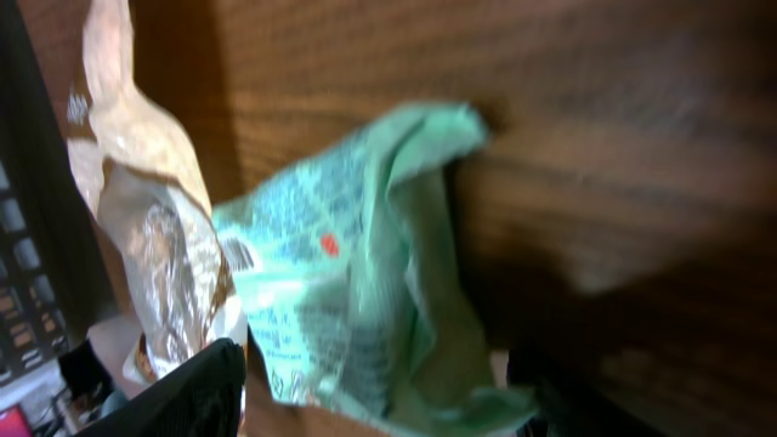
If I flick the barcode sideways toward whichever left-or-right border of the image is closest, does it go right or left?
left
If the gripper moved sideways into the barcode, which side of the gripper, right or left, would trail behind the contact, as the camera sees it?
right
